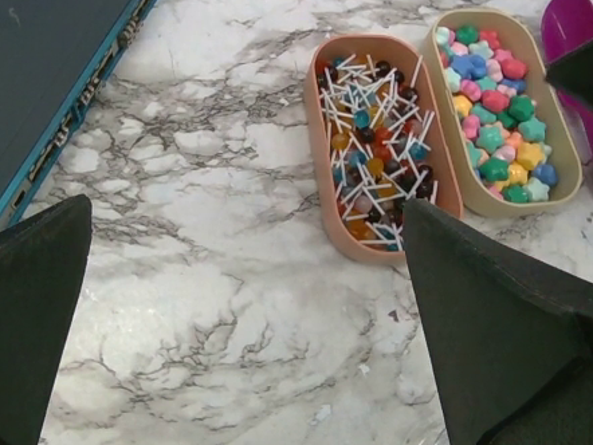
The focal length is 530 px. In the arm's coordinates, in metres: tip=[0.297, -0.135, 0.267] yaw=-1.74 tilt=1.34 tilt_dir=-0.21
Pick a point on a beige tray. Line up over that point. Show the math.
Beige tray: pixel (517, 40)
Going straight down, the gripper lands at: (198, 328)
Gap right in the picture ≈ 0.281 m
Gap up in the picture ≈ 0.257 m
Picture right, in the arm's axes = (cos(yaw), sin(yaw)) = (cos(-1.74), sin(-1.74)) = (-0.168, -0.986)
Picture up, in the arm's axes = (-sin(yaw), cos(yaw)) = (0.986, -0.168)
Move = gap right · picture right + gap up · picture up = 0.281 · (-0.168, -0.986) + 0.257 · (0.986, -0.168) = (0.206, -0.320) m
Target = tip + move = (0.297, -0.135) + (0.206, -0.320) = (0.503, -0.455) m
Length of the move = √(0.206² + (-0.320)²) = 0.381 m
Lined up already (within 0.02 m)? 0.381 ≥ 0.02, so no
